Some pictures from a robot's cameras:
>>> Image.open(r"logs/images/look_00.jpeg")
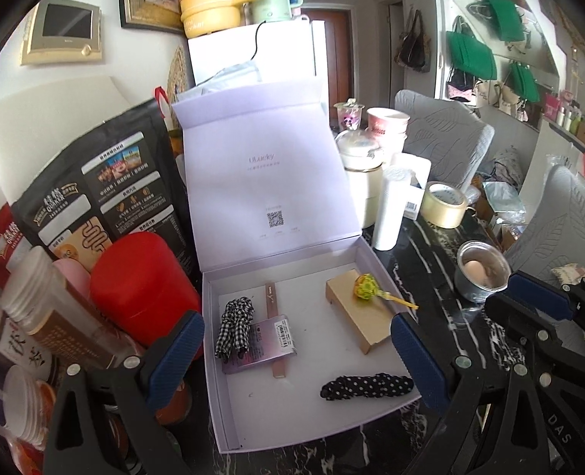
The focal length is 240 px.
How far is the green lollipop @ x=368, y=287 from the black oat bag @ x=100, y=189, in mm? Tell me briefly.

Roughly 325 mm in a straight line.

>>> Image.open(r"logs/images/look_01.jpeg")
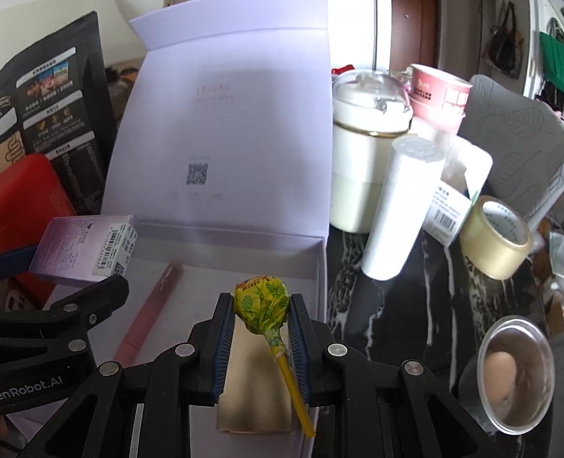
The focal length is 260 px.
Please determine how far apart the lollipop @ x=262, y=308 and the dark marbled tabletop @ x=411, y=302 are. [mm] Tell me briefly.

Looks like 173 mm.

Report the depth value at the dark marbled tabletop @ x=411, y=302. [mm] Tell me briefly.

Its depth is about 213 mm.

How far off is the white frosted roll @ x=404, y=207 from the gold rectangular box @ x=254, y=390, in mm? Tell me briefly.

Close to 161 mm.

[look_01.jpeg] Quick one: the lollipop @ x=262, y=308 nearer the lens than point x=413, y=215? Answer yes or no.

yes

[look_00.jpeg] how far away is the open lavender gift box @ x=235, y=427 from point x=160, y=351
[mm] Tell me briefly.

About 201 mm apart.

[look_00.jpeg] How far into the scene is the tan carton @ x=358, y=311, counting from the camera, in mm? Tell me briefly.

About 249 mm from the camera.

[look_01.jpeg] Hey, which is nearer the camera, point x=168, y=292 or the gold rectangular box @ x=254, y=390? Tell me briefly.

The nearer one is the gold rectangular box @ x=254, y=390.

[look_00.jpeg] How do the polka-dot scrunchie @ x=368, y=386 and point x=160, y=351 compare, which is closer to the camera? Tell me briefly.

Point x=160, y=351 is the nearer one.

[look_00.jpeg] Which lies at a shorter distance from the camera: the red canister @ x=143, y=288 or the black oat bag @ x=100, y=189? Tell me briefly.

I'd say the red canister.

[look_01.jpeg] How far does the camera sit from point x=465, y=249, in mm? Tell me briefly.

252 mm, roughly.

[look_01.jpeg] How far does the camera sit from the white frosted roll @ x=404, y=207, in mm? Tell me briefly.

The white frosted roll @ x=404, y=207 sits about 177 mm away.

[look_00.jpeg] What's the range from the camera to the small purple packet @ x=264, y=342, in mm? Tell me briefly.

Roughly 240 mm from the viewpoint.

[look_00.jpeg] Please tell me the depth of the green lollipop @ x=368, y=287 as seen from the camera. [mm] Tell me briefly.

It's 246 mm away.

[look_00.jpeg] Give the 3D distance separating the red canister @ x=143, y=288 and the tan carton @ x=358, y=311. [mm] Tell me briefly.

It's about 221 mm.

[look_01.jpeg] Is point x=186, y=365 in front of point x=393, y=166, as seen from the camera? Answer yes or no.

yes

